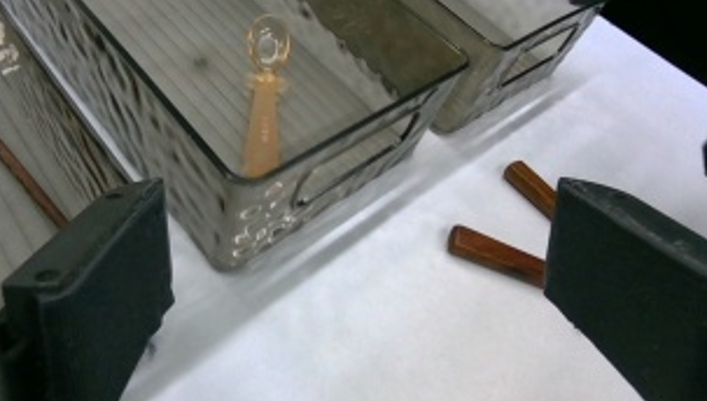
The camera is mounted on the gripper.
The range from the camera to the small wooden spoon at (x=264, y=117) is 289 mm.
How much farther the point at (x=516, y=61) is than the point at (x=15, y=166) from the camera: 114 mm.
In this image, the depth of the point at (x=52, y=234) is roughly 222 mm.
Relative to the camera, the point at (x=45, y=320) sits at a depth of 61 mm.
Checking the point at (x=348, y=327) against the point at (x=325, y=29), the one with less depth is the point at (x=348, y=327).
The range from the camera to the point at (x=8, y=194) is 226 mm.
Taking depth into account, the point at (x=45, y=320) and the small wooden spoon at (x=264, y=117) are 237 mm apart.
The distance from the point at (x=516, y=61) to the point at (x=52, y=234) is 295 mm.
